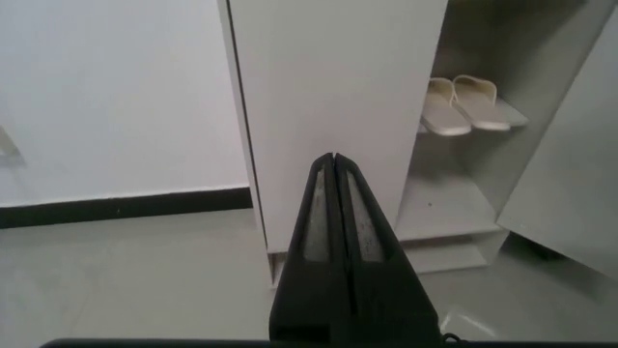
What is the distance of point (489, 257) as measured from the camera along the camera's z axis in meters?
0.720

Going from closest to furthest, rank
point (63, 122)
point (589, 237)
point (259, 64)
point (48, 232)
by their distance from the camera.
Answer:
point (259, 64), point (589, 237), point (63, 122), point (48, 232)

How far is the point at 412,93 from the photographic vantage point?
1.392ft

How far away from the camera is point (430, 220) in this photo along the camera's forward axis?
2.184 ft

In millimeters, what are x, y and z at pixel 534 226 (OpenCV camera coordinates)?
(423, 92, 594)

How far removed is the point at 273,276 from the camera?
0.692m

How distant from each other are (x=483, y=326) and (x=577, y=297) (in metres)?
0.238

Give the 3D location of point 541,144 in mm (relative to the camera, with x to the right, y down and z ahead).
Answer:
(376, -54, 513)

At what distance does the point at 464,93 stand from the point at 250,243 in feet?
1.888

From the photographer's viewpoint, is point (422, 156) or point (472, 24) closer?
point (472, 24)

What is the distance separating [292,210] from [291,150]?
118 mm

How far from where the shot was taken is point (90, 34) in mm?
579

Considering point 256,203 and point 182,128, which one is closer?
point 256,203

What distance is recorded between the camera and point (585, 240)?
21.69 inches

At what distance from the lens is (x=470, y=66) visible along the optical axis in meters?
0.696

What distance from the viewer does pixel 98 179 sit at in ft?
2.535

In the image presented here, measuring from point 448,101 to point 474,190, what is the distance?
24.5 cm

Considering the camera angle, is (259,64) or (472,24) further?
(472,24)

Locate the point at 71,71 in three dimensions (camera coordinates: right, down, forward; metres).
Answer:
(-0.458, -0.206, 0.615)

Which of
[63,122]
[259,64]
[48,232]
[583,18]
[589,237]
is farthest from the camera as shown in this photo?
[48,232]

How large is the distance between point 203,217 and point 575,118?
0.797 m

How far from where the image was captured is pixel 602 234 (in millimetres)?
529

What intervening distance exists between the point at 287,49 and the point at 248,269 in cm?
53.4
